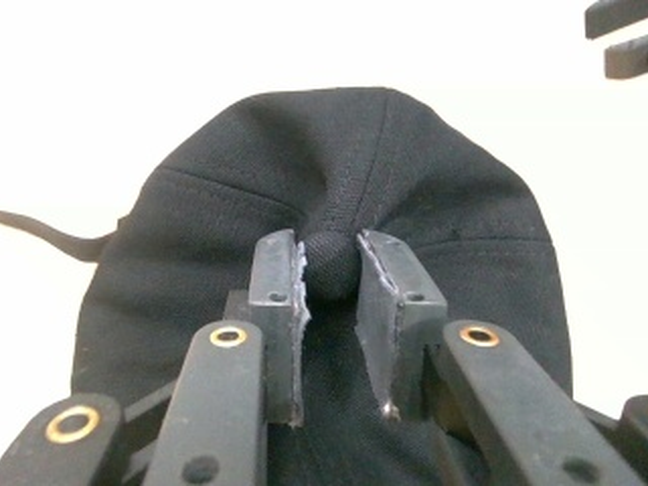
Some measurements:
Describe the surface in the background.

It is a plain, bright white surface.

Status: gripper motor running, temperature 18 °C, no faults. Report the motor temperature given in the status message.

18 °C

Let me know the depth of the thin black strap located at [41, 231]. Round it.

20 centimeters.

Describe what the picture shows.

A robot gripper's two dark jaws are positioned around a pinched fold of a black fabric cap with a strap, lying on a white surface.

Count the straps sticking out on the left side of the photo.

One strap

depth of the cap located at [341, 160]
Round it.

11 centimeters.

